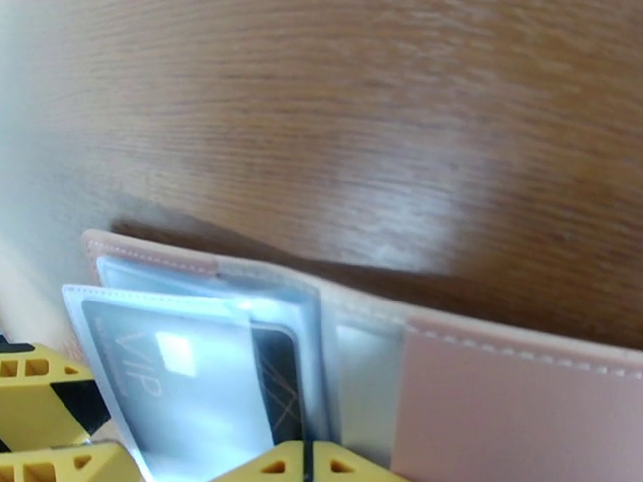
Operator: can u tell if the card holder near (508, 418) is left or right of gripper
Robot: I'd say right.
